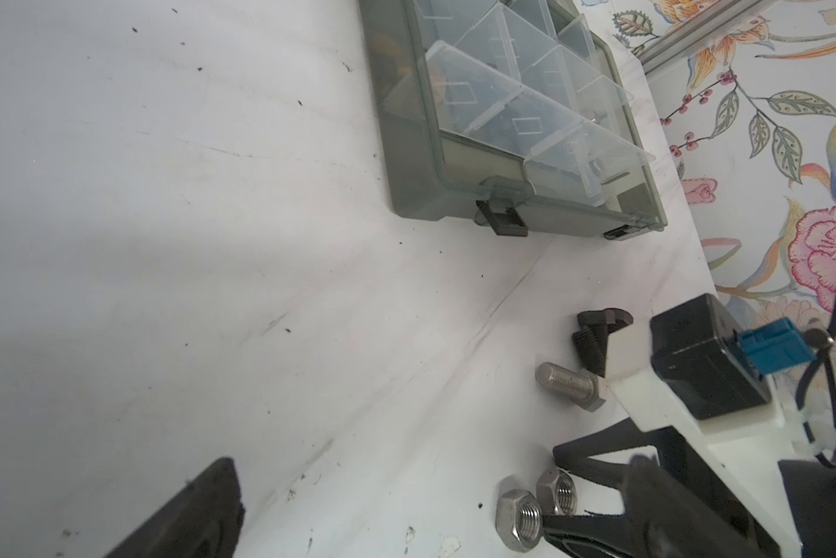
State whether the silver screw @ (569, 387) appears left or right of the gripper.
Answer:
right
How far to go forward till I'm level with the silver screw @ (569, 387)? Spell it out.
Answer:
thirteen centimetres
